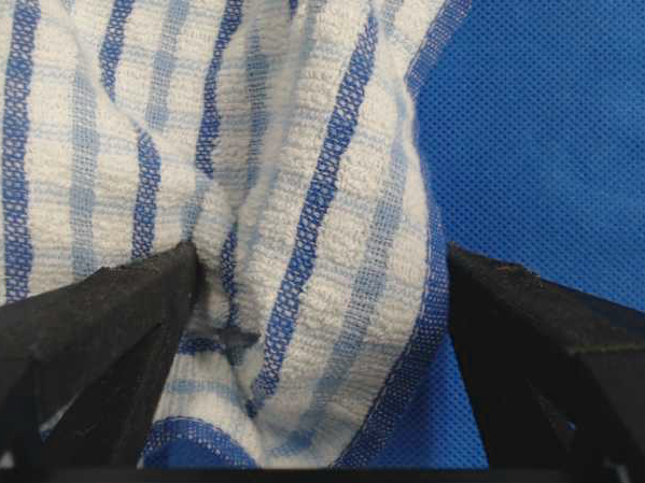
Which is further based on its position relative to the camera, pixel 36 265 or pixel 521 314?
pixel 36 265

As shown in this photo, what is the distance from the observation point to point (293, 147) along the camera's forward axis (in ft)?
0.45

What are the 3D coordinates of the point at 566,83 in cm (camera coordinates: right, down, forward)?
(5.3, -3.4, 15.0)

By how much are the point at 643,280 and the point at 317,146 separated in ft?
0.25

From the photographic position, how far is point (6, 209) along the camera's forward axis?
0.401 ft

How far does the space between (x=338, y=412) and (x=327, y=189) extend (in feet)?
0.17

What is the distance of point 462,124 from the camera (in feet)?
0.49

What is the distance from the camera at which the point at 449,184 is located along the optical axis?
5.89 inches

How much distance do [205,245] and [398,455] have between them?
62 mm

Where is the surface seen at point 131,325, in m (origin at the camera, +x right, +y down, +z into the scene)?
(-0.031, 0.014, 0.112)

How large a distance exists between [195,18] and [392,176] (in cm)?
5.6

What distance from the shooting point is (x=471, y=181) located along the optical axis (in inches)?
5.88

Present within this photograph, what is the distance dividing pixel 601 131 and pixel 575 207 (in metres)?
0.02

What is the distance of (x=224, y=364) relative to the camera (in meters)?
0.16

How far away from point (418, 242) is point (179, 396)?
0.07 m

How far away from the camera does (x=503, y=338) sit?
0.373ft

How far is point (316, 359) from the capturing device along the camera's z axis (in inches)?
4.80

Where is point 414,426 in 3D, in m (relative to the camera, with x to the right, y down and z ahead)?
(0.020, 0.040, 0.148)

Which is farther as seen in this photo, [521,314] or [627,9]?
[627,9]

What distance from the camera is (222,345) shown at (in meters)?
0.16
